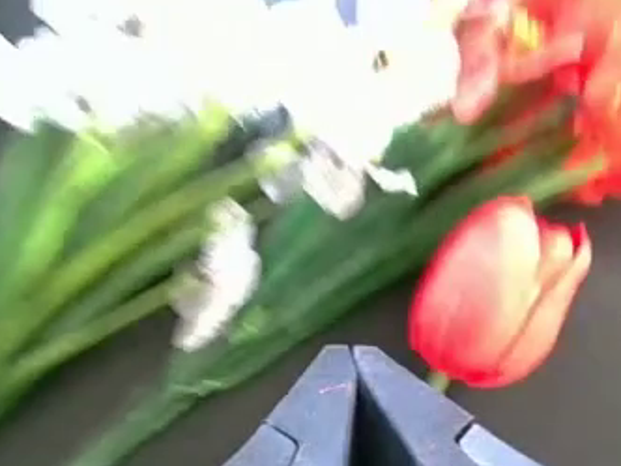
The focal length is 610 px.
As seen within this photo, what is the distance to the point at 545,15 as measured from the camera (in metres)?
0.145

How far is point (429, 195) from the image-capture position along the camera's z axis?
0.496 ft

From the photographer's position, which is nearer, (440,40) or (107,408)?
(440,40)

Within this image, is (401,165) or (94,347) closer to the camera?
(401,165)

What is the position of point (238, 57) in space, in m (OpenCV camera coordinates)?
(-0.017, -0.042, 0.149)

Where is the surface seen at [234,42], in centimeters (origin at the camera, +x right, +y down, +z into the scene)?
(-1.8, -4.6, 15.0)

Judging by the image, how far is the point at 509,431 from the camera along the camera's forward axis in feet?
0.528

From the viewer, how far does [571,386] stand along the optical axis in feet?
0.538

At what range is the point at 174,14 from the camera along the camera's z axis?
6.22 inches

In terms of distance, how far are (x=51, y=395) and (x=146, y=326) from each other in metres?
0.032

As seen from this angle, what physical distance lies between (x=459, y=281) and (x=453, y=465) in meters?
0.074

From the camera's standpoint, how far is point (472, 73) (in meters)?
0.141

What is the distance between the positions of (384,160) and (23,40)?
130 mm

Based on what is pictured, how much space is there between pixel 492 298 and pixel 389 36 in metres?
0.064

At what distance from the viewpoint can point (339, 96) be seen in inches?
5.64

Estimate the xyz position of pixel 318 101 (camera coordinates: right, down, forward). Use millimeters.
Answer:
(2, -30, 144)

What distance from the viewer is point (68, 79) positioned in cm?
15.4

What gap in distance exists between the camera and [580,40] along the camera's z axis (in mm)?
146

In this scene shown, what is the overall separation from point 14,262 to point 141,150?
4.0cm

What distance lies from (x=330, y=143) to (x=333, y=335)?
50 millimetres
